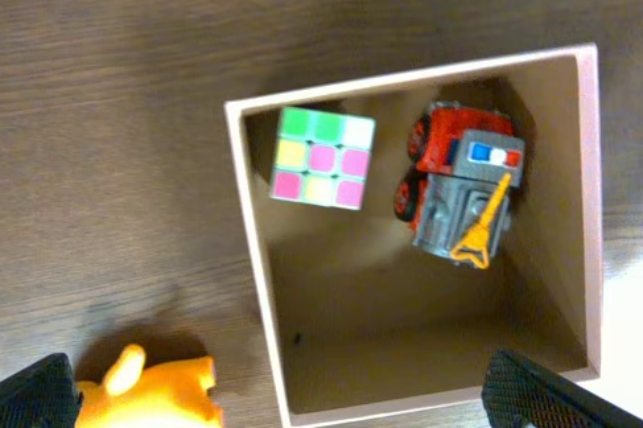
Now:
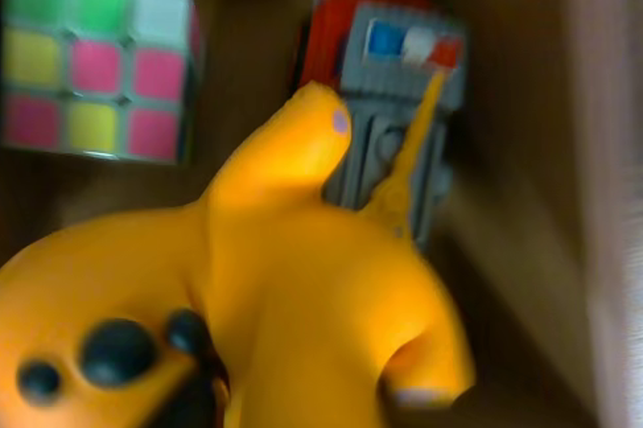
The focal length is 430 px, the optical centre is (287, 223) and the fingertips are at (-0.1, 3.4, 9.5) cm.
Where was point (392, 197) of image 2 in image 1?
[478, 235]
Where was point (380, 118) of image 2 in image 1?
[474, 191]
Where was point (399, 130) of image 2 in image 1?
[484, 199]
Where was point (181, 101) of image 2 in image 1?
[365, 176]
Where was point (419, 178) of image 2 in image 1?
[493, 226]
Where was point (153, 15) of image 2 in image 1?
[354, 132]
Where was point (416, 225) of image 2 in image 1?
[486, 248]
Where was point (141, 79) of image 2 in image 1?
[345, 165]
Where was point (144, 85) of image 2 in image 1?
[347, 168]
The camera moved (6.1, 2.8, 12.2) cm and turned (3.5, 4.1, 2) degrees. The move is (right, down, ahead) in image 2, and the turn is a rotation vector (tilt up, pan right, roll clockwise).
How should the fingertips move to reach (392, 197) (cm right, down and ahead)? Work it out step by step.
In image 1: (478, 235)
Lens distortion: small
Corrected for the turn = (478, 235) rotated by (-3.5, -4.1, -2) degrees = (443, 255)
Shift in y = 255 - 197 = 58 px
Pixels from centre = 255 - 223 = 32 px
Depth = (focal length * move down - pixels from centre * move ahead) / shift = (430 * 2.8 - 32 * 12.2) / 58 = (1204 - 390.4) / 58 = 813.6 / 58 = 14.0 cm
Right of the camera = (x - centre x) * depth / focal length = (392 - 287) * 14.0 / 430 = 3.4 cm
Down from the camera = (y - centre y) * depth / focal length = (197 - 223) * 14.0 / 430 = -0.8 cm
Offset = (right, down, depth) - fingertips = (3.4, -0.8, 14.0) - (-0.1, 3.4, 9.5) = (3.5, -4.2, 4.5) cm
Between the fingers? no
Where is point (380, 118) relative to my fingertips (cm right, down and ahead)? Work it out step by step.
In image 1: (474, 191)
Lens distortion: small
Corrected for the turn = (474, 191) rotated by (-3.5, -4.1, -2) degrees = (437, 212)
Shift in y = 212 - 118 = 94 px
Pixels from centre = 212 - 223 = -11 px
Depth = (focal length * move down - pixels from centre * move ahead) / shift = (430 * 2.8 - (-11) * 12.2) / 94 = (1204 - (-134.2)) / 94 = 1338.2 / 94 = 14.2 cm
Right of the camera = (x - centre x) * depth / focal length = (380 - 287) * 14.2 / 430 = 3.1 cm
Down from the camera = (y - centre y) * depth / focal length = (118 - 223) * 14.2 / 430 = -3.5 cm
Offset = (right, down, depth) - fingertips = (3.1, -3.5, 14.2) - (-0.1, 3.4, 9.5) = (3.2, -6.9, 4.7) cm
Between the fingers? no
